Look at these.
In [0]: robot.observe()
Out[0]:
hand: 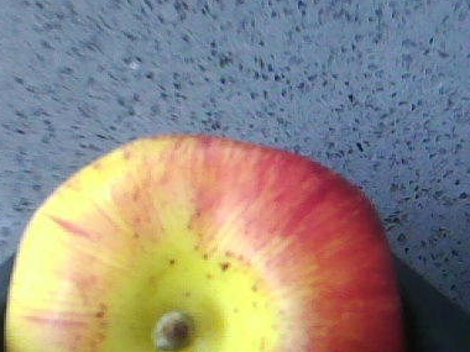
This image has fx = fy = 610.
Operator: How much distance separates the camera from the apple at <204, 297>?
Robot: 9.4 centimetres
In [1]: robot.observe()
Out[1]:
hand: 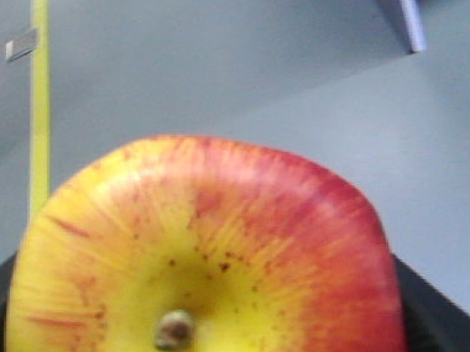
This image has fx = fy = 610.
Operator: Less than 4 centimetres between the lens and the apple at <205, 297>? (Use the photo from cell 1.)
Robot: no
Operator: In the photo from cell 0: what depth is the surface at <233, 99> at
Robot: 20.7 centimetres
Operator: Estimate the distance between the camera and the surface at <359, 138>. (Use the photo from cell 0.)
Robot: 20.6 centimetres
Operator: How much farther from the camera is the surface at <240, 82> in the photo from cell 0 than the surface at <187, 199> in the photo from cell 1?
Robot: 11.3 centimetres
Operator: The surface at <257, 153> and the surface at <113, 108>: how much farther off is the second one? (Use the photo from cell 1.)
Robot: 158.9 centimetres
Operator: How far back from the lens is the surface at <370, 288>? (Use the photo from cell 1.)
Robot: 9.4 centimetres
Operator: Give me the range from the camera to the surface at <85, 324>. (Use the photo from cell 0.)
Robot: 9.1 centimetres
